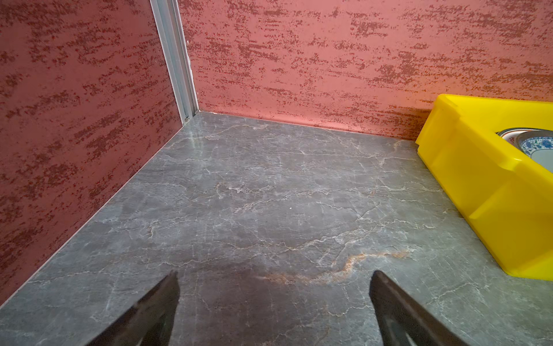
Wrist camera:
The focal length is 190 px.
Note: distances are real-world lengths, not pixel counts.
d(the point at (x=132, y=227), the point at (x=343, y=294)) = 0.242 metres
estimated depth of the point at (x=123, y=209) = 0.244 metres
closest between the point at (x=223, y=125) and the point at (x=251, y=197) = The point at (x=251, y=197)
